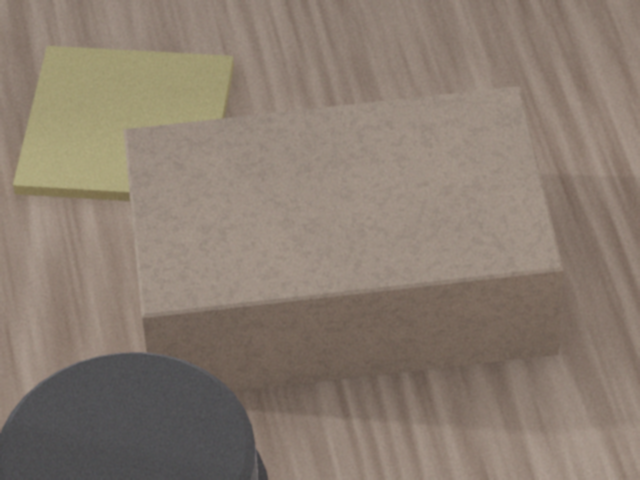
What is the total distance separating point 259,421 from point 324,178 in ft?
0.229

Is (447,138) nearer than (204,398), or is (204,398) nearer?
(204,398)

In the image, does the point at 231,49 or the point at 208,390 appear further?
the point at 231,49

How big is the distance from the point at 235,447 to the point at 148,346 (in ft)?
0.472

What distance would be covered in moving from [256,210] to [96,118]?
0.301ft

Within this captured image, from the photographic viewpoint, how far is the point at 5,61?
847mm

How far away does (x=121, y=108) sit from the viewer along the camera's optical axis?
0.826 metres

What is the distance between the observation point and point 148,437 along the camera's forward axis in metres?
0.601

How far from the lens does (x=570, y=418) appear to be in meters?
0.750

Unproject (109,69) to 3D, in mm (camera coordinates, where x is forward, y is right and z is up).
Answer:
(837, -65, 52)

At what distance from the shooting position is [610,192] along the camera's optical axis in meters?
0.803

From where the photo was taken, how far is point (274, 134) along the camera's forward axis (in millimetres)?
771

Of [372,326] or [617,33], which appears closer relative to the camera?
[372,326]

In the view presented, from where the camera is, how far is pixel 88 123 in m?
0.823

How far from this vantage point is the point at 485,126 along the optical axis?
0.771 m

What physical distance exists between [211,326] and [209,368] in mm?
18

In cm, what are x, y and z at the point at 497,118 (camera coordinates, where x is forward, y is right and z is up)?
(77.2, 5.0, 3.4)

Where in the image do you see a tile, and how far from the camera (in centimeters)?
(104, 105), 82.7 centimeters
